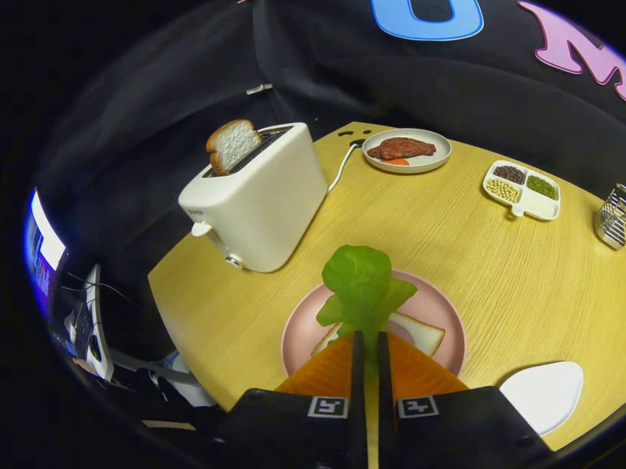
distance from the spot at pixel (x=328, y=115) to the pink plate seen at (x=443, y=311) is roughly 0.88 m
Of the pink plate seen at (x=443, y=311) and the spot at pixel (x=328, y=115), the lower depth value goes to the pink plate seen at (x=443, y=311).
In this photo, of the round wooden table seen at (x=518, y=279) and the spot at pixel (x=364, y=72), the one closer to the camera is the round wooden table seen at (x=518, y=279).
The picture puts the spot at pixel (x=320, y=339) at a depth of 0.24 m.
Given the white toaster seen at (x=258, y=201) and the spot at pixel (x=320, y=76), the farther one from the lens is the spot at pixel (x=320, y=76).
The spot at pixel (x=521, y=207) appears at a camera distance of 0.26 m.
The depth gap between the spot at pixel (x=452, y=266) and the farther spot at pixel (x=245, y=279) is 0.09 m.
